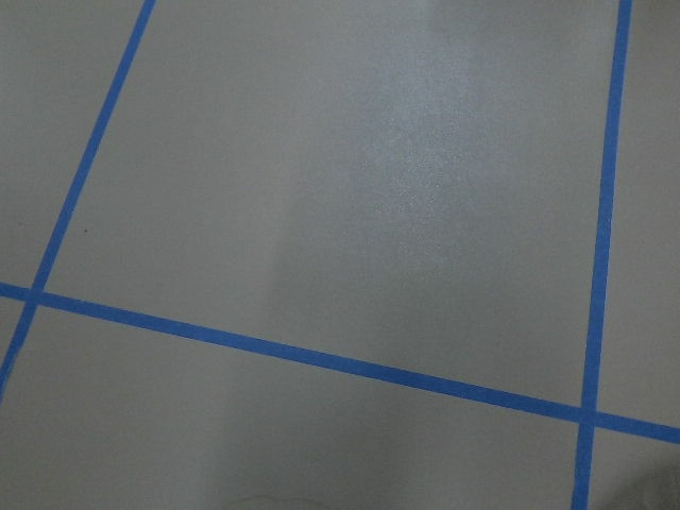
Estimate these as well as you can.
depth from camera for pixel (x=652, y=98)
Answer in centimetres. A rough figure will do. Approximately 38 centimetres.
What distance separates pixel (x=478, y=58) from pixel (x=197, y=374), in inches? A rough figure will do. They're about 13 inches apart.
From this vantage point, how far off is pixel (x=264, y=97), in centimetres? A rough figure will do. Looks like 40 centimetres.
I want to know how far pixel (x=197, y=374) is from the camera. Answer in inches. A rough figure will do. Roughly 14 inches.
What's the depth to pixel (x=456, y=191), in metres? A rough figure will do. Around 0.37 metres.
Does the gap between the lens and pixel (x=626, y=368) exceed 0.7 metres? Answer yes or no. No
